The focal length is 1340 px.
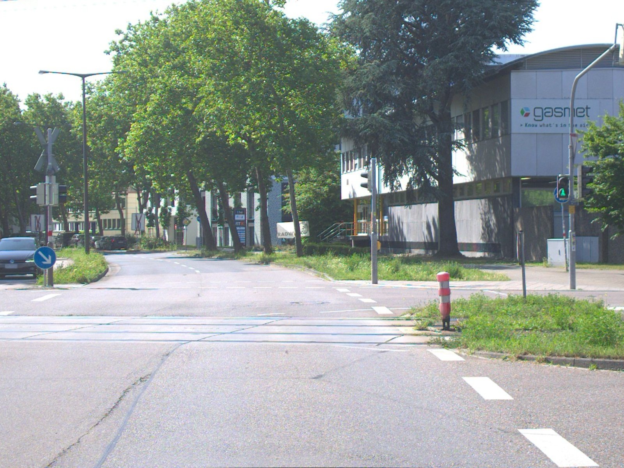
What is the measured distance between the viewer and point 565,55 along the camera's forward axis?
59.8 meters

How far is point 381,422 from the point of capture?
1032cm

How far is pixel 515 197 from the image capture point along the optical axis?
6245cm

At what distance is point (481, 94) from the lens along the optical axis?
59.0 meters

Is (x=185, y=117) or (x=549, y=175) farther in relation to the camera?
(x=185, y=117)

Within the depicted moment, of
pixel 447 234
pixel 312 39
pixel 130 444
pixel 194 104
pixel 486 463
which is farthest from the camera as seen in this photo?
pixel 447 234

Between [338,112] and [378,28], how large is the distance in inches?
170

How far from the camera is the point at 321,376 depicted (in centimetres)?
1307

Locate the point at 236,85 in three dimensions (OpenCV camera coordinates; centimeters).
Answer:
(-330, -645, 5828)

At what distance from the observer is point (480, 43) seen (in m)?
57.4

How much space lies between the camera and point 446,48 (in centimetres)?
5973

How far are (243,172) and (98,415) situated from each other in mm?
67137

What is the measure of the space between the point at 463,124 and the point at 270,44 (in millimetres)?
10008

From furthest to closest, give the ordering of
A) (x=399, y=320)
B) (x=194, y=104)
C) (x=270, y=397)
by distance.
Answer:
(x=194, y=104)
(x=399, y=320)
(x=270, y=397)

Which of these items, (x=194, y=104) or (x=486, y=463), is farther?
(x=194, y=104)

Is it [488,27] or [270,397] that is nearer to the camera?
[270,397]

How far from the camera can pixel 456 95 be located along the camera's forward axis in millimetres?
62004

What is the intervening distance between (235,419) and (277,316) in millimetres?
12562

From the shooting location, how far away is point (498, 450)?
9.06m

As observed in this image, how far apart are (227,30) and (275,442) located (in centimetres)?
4743

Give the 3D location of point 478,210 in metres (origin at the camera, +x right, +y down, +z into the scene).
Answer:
(8.57, -1.21, 68.78)

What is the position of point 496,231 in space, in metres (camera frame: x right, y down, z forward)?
(9.04, -0.11, 65.54)

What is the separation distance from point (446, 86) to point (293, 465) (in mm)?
50112
